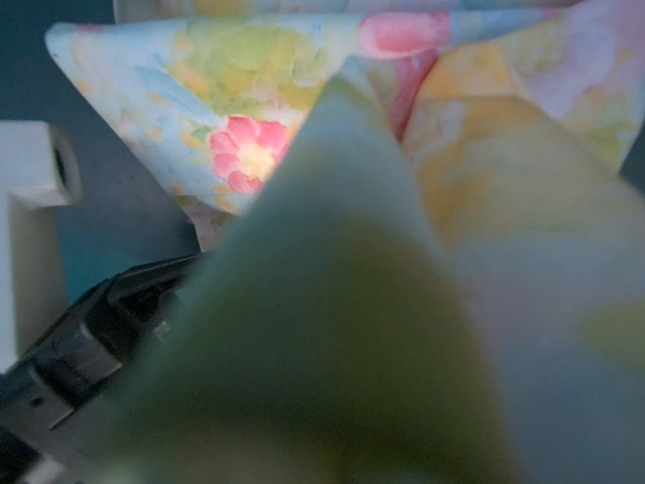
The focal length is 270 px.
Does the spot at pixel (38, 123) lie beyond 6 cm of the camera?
yes
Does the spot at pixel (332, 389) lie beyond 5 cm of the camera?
yes
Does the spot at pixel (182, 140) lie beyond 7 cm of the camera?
yes
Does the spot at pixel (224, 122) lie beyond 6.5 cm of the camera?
yes
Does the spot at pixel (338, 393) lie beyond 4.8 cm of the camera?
yes
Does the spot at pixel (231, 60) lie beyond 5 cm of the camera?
yes
